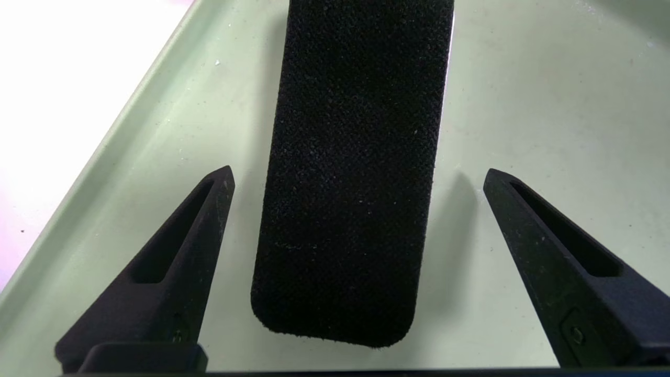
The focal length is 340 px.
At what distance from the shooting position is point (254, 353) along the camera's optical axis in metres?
0.143

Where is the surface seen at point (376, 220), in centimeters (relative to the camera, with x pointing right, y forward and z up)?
(1.4, 11.2, -1.0)

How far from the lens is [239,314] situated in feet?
0.471

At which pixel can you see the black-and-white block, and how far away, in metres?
(350, 173), 0.112 metres

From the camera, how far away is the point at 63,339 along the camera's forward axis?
0.204 feet

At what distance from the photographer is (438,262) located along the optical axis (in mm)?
139

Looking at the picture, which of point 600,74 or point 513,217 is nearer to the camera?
point 513,217

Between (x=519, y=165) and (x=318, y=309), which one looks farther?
(x=519, y=165)

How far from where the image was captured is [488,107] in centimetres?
14.0

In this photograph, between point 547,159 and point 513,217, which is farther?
point 547,159

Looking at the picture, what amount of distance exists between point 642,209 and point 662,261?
0.022 m

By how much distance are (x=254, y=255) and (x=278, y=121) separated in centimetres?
6.1

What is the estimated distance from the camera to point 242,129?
0.479 ft

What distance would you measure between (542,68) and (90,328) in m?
0.171

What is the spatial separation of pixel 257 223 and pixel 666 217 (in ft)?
0.546

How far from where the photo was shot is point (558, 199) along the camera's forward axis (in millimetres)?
137

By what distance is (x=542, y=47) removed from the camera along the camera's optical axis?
0.139 m

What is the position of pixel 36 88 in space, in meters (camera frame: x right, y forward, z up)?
(-0.139, 0.156, 0.048)
